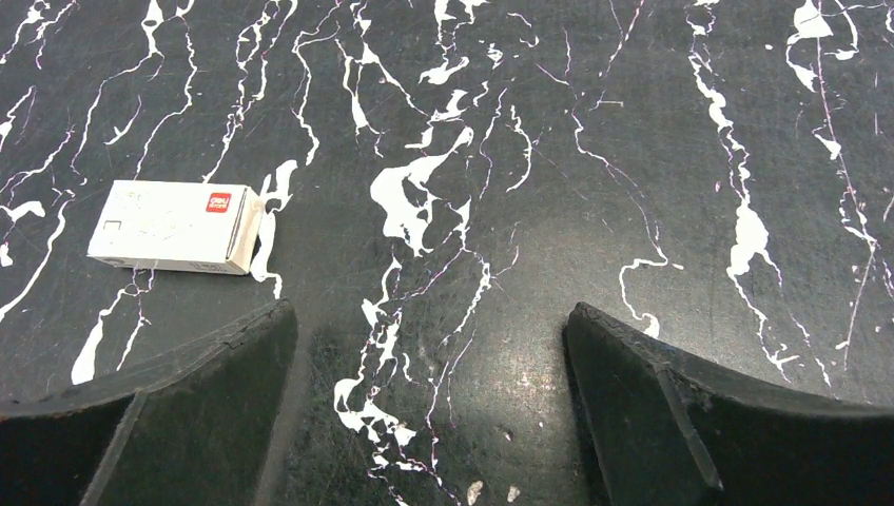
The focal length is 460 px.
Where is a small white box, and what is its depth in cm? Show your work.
Location: (174, 227)
Opposite edges: (97, 221), (258, 231)
Apparent span = √((258 - 97)² + (231 - 221)²) = 161 px
Physical span ≈ 5.9 cm
Distance from the camera = focal length · physical span / apparent span = 460 · 5.9 / 161 = 16.9 cm
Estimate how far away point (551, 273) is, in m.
0.16
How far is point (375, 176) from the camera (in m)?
0.18
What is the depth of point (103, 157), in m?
0.20
